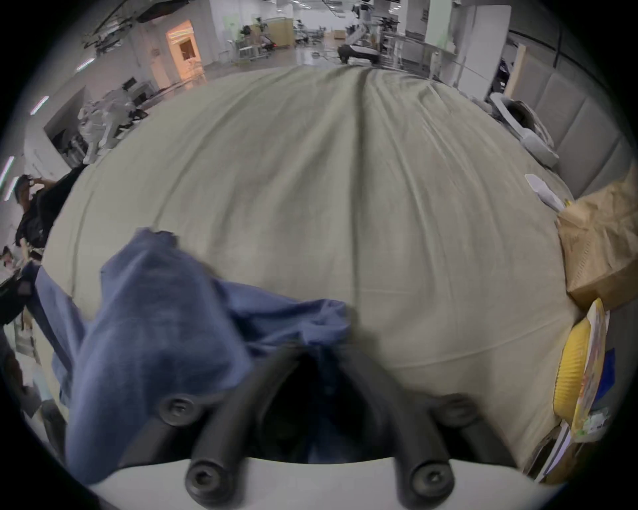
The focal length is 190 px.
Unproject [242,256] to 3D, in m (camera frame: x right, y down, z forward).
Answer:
(-0.055, 0.001, 0.128)

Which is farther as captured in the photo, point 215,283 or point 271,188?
point 271,188

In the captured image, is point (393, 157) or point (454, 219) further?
point (393, 157)

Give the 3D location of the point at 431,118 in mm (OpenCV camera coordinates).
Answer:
(185, -225, 221)

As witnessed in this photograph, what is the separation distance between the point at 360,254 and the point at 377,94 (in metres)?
0.33

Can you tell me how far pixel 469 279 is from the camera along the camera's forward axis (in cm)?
11.8

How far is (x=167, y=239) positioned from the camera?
0.436 feet

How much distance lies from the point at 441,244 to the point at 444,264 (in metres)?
0.02

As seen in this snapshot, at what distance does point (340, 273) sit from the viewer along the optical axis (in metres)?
0.12

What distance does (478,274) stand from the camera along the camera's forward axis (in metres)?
0.12

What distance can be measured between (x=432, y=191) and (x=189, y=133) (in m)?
0.34

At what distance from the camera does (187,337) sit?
0.10 metres

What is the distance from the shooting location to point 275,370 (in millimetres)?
68

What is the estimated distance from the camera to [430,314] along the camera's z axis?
4.34 inches

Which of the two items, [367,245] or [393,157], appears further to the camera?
[393,157]

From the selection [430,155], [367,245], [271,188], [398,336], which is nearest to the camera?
[398,336]

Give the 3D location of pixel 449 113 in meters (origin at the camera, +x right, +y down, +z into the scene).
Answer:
(0.258, -0.282, 0.244)

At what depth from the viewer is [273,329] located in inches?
4.29

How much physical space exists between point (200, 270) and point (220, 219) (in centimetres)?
4.6

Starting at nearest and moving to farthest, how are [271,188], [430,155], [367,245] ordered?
[367,245] < [271,188] < [430,155]

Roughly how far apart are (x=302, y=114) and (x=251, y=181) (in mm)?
138

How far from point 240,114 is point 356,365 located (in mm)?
335

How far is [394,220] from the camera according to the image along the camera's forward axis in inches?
5.46
